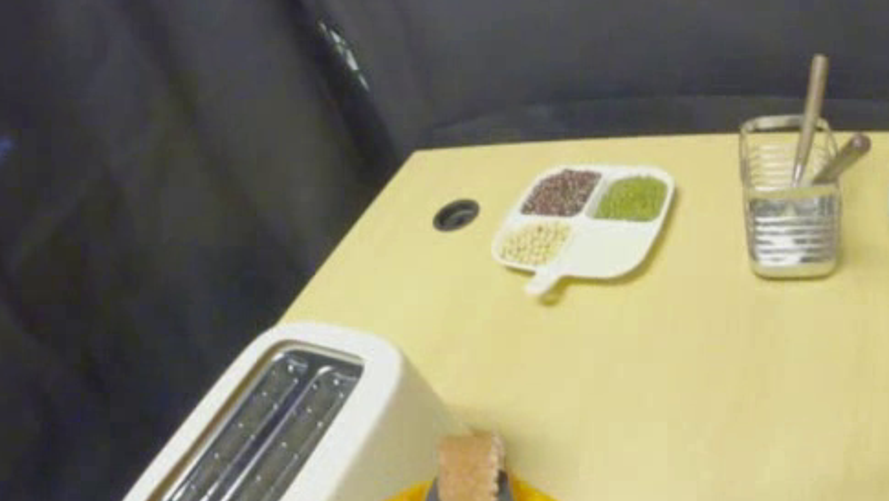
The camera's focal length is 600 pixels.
Before I do anything, I need to know how wide the divided snack dish at (x=556, y=243) is. Answer in metres. about 0.179 metres
How far does the camera sit from the divided snack dish at (x=556, y=243)? Answer in metres. about 0.547 metres
